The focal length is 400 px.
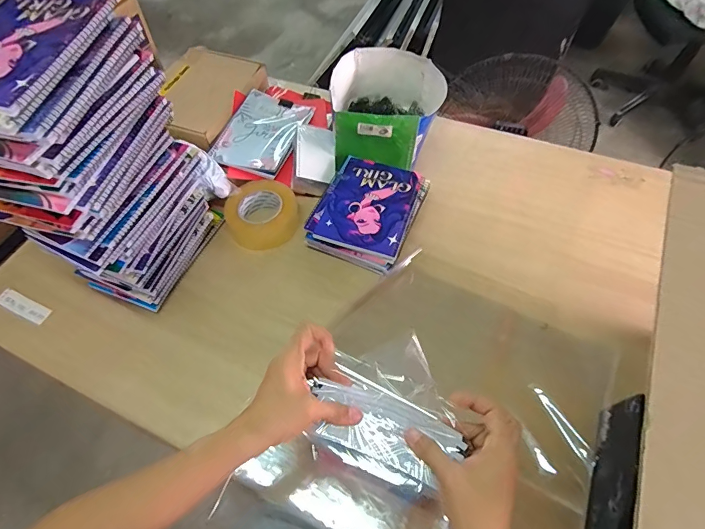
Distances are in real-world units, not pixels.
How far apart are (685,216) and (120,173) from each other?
0.630 m

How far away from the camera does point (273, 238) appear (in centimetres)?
75.6

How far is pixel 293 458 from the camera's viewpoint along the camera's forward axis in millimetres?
669

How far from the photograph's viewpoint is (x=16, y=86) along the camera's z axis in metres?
0.357

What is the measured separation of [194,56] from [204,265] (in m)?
0.615

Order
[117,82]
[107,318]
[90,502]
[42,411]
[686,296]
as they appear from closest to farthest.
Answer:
[90,502] < [686,296] < [117,82] < [107,318] < [42,411]

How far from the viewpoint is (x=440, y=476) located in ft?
1.147

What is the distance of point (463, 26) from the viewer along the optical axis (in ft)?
7.243

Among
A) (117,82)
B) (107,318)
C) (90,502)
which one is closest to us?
(90,502)

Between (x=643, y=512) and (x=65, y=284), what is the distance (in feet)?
2.771

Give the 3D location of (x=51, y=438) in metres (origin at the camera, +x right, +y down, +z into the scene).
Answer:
(-1.293, 0.746, 1.616)

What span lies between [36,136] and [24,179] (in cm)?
8.6

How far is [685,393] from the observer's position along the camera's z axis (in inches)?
13.25

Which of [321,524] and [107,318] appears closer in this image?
[321,524]

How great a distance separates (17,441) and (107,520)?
1.860m

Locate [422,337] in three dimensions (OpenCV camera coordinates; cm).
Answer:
(10.8, 11.5, 65.4)

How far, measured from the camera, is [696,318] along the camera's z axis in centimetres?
37.0

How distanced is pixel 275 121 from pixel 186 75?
289 mm

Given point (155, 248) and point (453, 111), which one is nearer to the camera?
point (155, 248)

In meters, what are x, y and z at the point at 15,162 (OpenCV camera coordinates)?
(-0.352, -0.107, 0.390)

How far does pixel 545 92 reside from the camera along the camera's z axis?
1.066 meters

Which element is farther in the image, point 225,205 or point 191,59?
point 191,59

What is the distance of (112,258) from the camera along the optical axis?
553 mm
